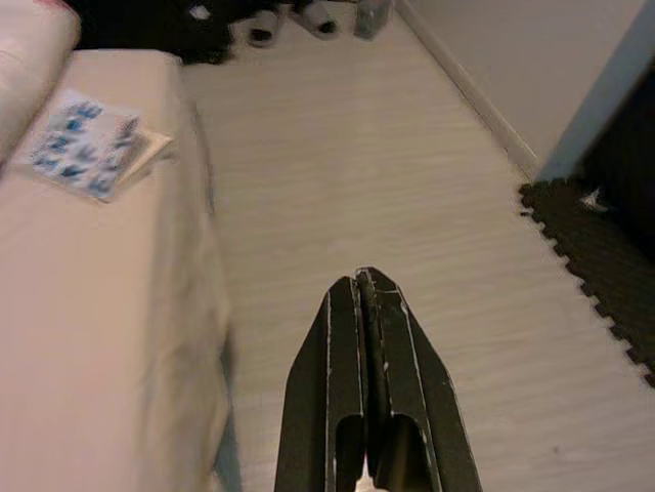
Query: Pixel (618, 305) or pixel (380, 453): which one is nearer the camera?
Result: Pixel (380, 453)
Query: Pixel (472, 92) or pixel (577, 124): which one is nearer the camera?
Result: Pixel (577, 124)
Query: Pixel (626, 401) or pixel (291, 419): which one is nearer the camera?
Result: Pixel (291, 419)
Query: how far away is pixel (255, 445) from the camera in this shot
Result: About 30 inches
